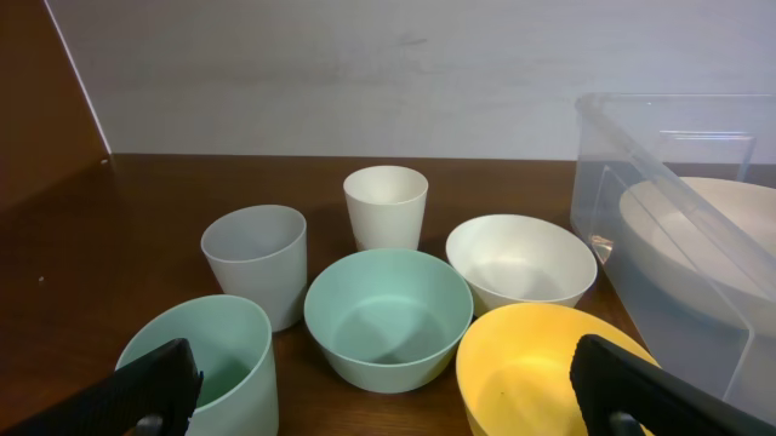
is the yellow bowl at (518, 344) more right than the gripper fingers
[1] Yes [2] No
[1] Yes
distance from camera to the container at (674, 225)?
[1] 12.0 cm [2] 23.9 cm [3] 48.0 cm
[2] 23.9 cm
What's the lateral misalignment of the container at (674, 225) relative to the jaws?
[1] 17.6 cm to the left [2] 17.6 cm to the right
[2] 17.6 cm to the right
Is the green cup at (222, 321) sitting left or right of the fingertips?
[1] left [2] right
[1] left
How far forward until the jaws are level with the mint cup at (389, 307)?
[1] 5.8 cm [2] 10.6 cm [3] 19.5 cm
[3] 19.5 cm
